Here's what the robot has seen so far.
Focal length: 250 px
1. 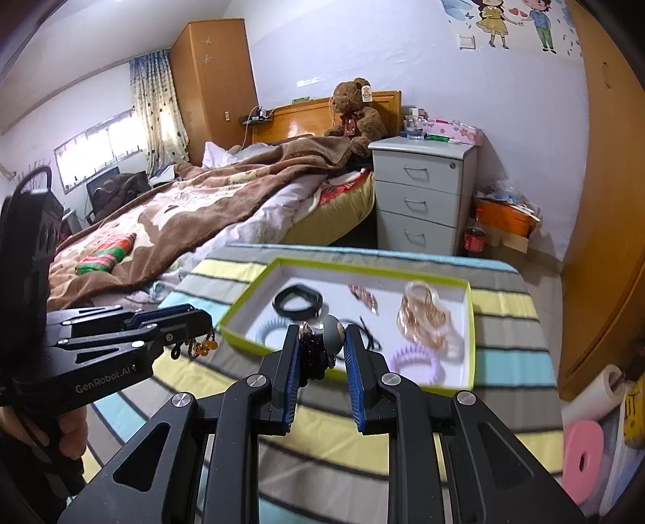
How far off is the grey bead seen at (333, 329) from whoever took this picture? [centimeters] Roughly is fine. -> 11 cm.
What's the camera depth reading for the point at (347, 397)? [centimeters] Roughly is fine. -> 22 cm.
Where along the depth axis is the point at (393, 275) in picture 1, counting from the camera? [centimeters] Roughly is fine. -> 31 cm.
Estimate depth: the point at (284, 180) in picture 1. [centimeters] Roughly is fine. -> 87 cm.
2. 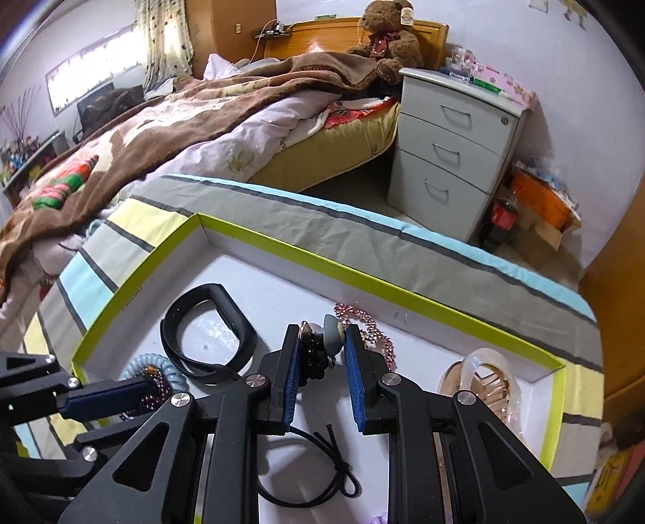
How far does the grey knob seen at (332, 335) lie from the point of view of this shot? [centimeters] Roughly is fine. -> 11 cm.
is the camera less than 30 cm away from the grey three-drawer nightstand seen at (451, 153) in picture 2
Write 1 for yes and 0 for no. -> 0
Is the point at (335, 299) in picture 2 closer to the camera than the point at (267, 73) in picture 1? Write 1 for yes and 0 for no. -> 1
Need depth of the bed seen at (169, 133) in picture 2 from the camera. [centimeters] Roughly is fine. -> 51 cm.
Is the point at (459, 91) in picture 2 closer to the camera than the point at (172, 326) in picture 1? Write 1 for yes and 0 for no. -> 0
